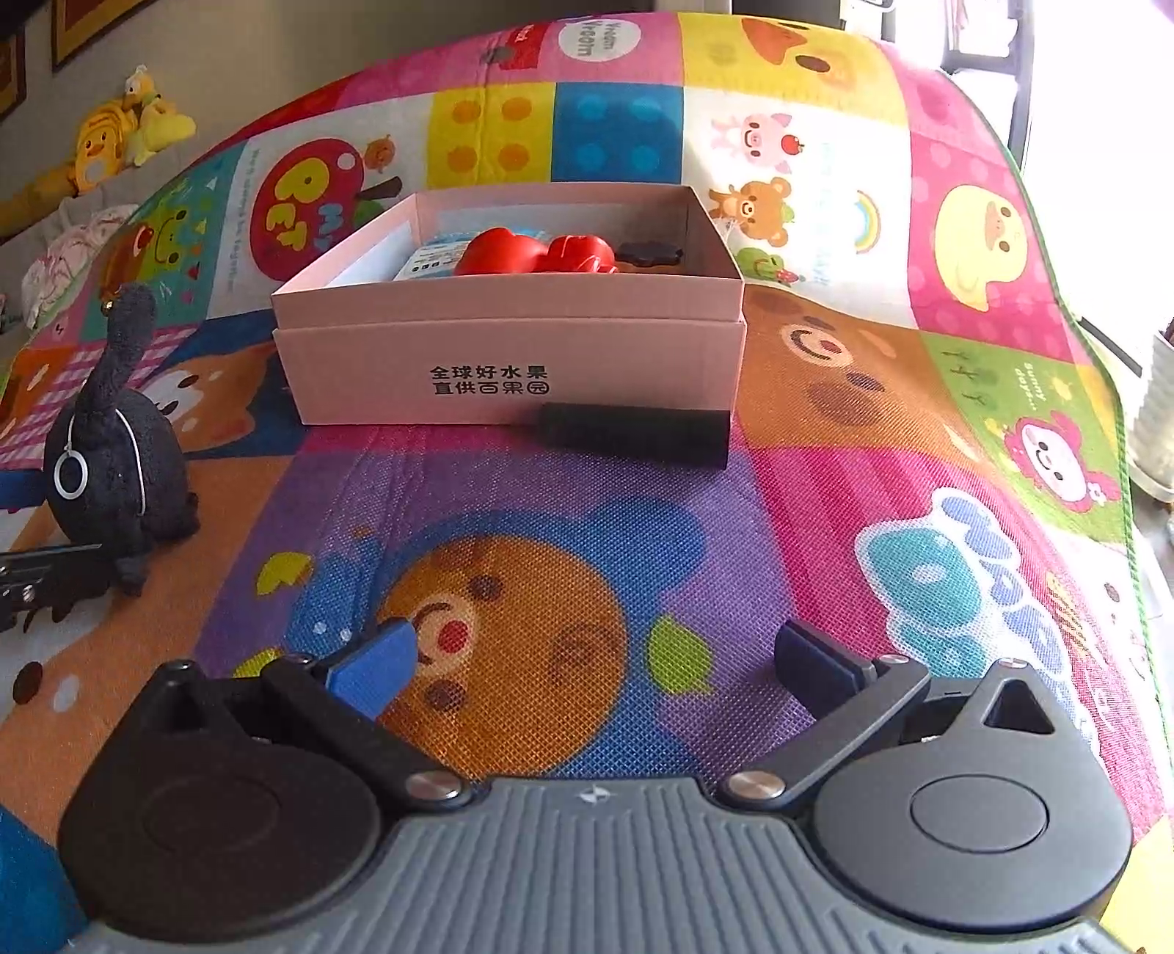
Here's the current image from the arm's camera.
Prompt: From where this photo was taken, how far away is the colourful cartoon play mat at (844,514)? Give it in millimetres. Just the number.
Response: 187

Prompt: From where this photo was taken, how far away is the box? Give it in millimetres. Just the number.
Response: 205

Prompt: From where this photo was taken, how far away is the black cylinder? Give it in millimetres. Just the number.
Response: 207

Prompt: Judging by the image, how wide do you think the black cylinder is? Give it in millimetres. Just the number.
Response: 20

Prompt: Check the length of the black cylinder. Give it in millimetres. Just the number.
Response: 78

